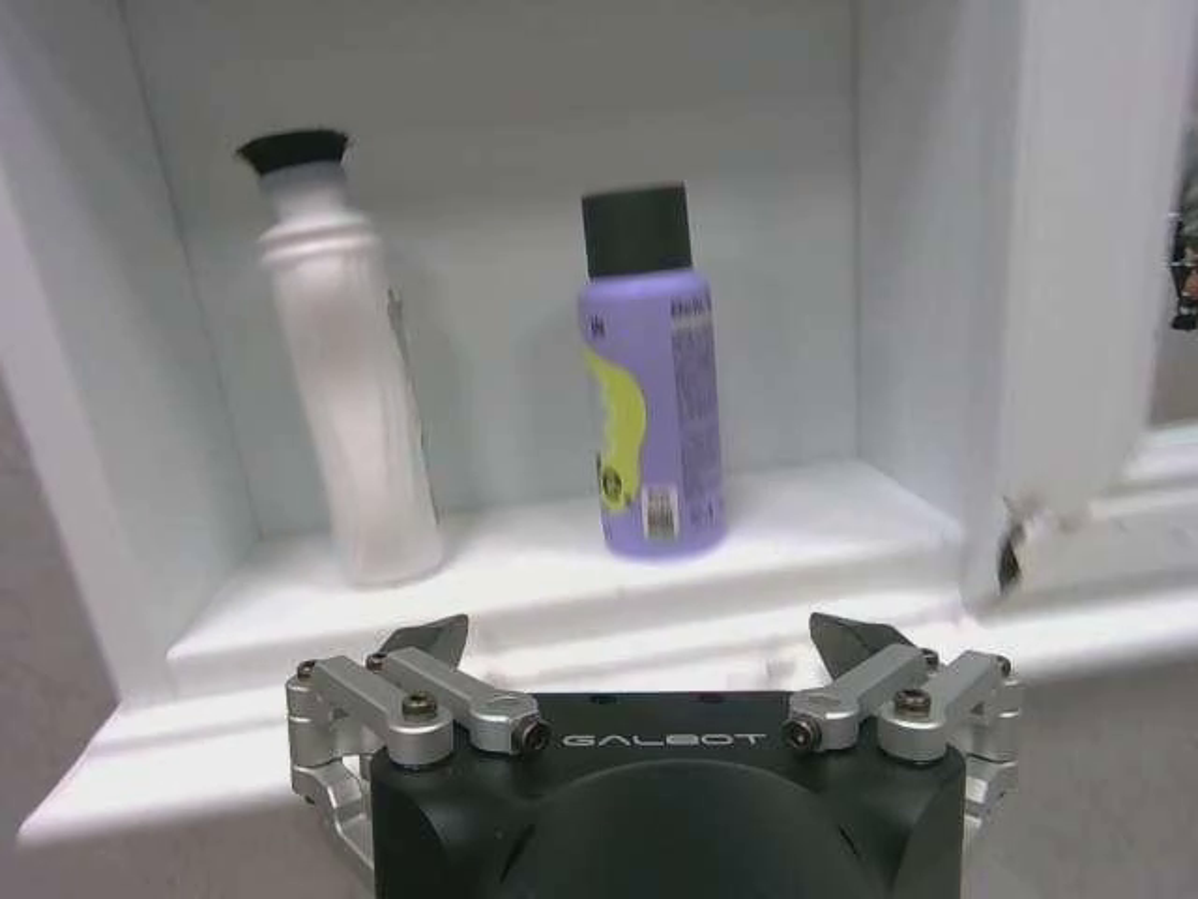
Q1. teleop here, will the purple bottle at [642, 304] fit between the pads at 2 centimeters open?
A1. No

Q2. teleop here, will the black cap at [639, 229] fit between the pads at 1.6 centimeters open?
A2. No

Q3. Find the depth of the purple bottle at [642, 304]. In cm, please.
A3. 22.9 centimeters

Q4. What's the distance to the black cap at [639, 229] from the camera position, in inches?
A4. 9.0 inches

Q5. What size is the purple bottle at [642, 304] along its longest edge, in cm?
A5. 11.8 centimeters

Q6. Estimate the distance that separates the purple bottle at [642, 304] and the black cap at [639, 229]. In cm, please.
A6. 2.3 centimeters

